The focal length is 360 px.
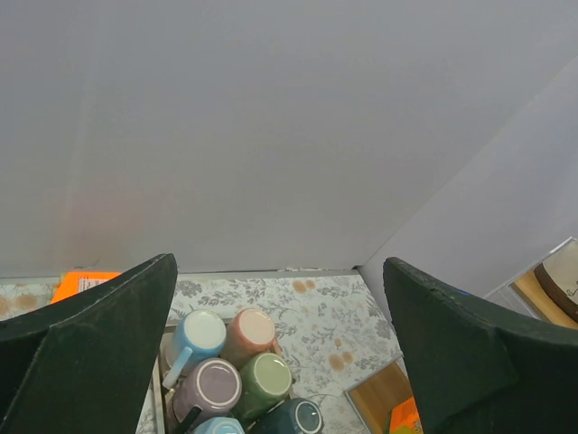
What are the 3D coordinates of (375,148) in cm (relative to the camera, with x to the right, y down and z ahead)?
(19.0, -14.6, 72.1)

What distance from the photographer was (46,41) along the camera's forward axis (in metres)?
0.381

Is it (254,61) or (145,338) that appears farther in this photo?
(254,61)

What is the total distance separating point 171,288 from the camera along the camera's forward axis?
0.146m

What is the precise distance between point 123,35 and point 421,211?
81.5cm

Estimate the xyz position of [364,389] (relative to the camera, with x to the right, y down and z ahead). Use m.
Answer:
(0.179, 0.365, 0.762)

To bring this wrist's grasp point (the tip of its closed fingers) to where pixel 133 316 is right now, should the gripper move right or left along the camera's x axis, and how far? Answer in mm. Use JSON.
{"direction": "left", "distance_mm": 44}

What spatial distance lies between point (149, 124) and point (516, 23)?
0.639 metres

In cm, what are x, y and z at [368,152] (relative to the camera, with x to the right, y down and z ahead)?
(17.5, -13.8, 72.0)

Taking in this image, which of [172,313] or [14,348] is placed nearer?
[14,348]

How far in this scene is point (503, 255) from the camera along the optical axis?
785 mm

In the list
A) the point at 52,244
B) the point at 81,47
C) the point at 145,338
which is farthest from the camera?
the point at 52,244

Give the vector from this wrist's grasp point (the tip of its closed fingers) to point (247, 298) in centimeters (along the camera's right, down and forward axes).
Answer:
(-7.5, 15.9, 64.9)

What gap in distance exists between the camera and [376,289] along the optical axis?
104.1 centimetres

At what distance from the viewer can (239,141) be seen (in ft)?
1.901

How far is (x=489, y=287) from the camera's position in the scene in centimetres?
80.2

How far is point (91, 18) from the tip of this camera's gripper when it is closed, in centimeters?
39.0

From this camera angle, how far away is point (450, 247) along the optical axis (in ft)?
2.901

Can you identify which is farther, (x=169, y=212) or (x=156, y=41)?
(x=169, y=212)

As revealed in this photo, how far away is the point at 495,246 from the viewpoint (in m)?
0.801

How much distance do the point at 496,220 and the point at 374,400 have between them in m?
0.489

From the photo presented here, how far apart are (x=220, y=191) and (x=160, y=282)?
0.521 metres

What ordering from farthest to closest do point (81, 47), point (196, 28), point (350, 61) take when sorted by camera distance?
point (350, 61), point (196, 28), point (81, 47)

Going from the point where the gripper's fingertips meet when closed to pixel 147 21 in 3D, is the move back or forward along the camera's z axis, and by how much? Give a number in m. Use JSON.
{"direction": "forward", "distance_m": 0.254}

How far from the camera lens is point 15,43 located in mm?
372

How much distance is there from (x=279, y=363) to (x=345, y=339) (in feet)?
0.966

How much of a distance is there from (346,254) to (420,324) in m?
0.915
